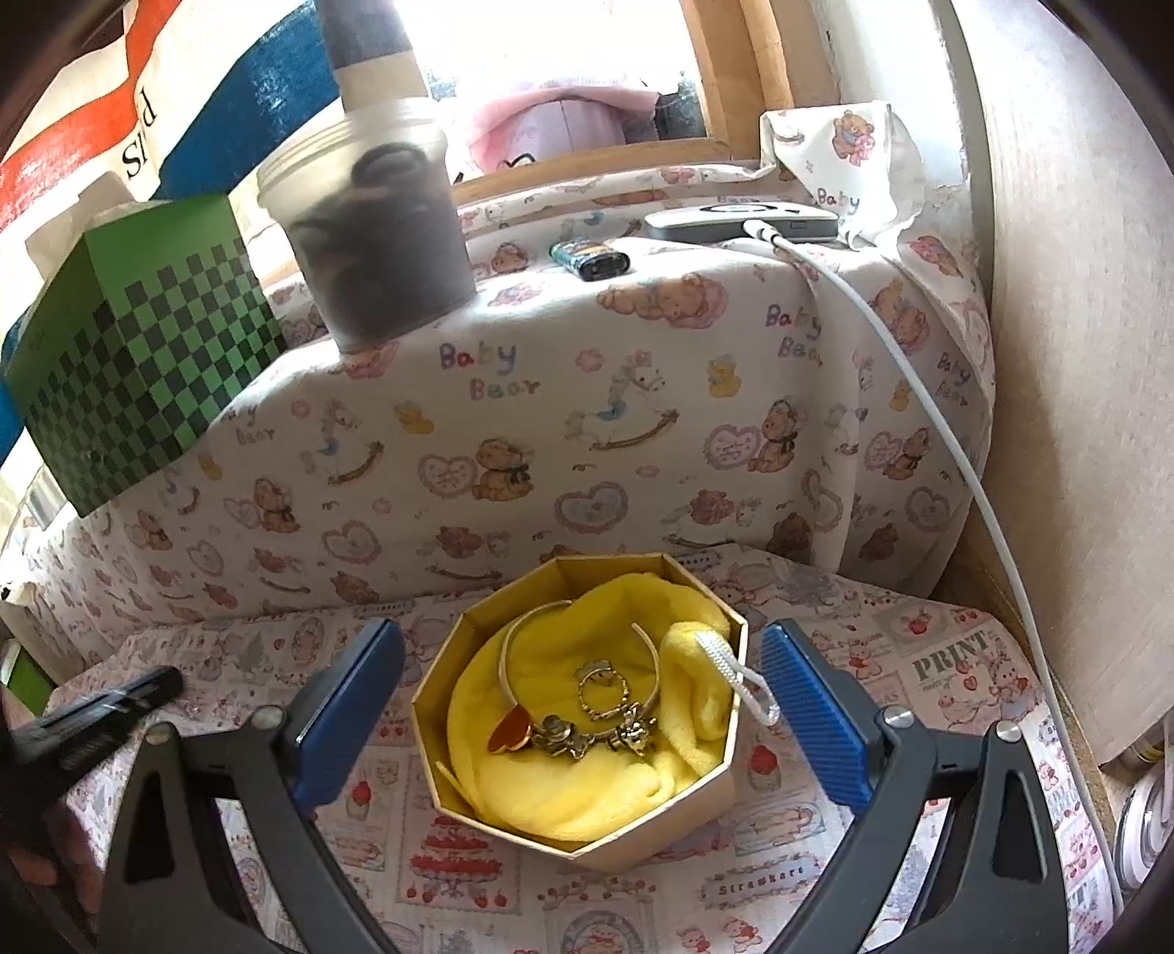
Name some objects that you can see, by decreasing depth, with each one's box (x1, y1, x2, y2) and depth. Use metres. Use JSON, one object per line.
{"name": "white electronic device", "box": [644, 202, 839, 244], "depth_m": 0.175}
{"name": "teal lighter", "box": [549, 238, 630, 282], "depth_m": 0.166}
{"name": "silver ring", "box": [495, 600, 660, 760], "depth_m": 0.144}
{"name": "clear plastic tub", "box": [258, 98, 474, 352], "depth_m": 0.139}
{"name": "white cable", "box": [696, 630, 781, 727], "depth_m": 0.124}
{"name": "yellow plush pouch", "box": [437, 574, 732, 848], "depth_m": 0.121}
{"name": "octagonal cardboard box", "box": [412, 554, 748, 873], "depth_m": 0.106}

